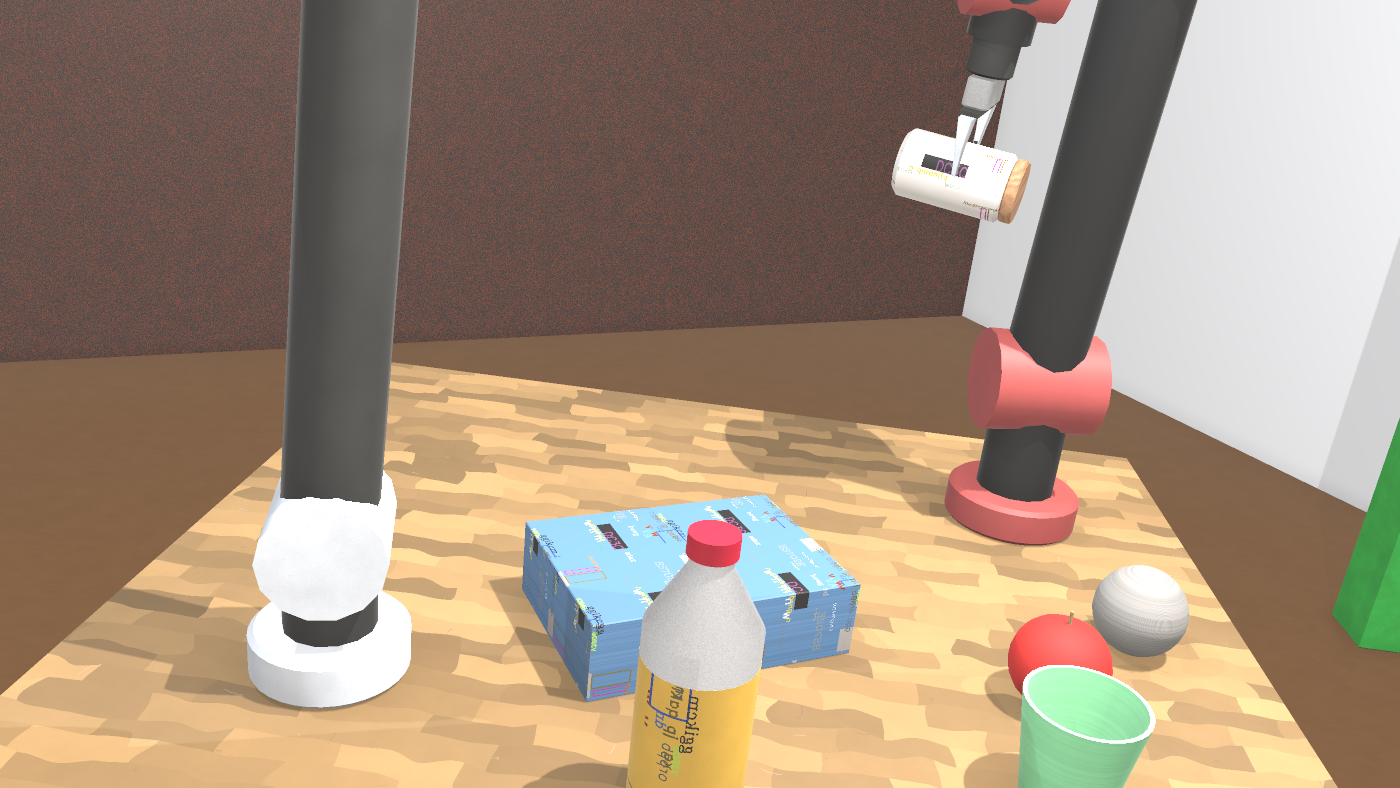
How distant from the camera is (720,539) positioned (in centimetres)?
61.2

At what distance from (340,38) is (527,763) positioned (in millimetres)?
446

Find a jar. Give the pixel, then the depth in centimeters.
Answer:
(975,180), 132.5 centimeters

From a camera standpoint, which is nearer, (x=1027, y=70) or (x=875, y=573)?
(x=875, y=573)

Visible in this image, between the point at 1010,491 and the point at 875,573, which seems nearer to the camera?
the point at 875,573

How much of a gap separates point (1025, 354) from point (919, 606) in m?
0.256

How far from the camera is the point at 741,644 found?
0.615 meters

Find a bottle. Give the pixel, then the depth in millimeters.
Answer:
[698,671], 610 millimeters

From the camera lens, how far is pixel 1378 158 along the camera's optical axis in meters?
3.432

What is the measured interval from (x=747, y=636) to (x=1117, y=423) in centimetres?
374.9

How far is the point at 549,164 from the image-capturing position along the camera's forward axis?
13.416ft

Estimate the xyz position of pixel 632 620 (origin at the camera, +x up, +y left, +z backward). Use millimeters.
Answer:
(-154, 46, -771)

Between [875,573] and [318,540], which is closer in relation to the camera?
[318,540]

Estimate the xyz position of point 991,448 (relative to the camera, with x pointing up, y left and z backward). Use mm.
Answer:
(-52, -279, -1088)

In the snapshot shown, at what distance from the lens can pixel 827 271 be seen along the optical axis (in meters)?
4.791

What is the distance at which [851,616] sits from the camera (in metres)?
0.858

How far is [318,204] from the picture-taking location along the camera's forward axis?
65.0 centimetres

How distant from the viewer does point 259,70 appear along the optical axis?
3.565m

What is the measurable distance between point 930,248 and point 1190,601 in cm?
410.8
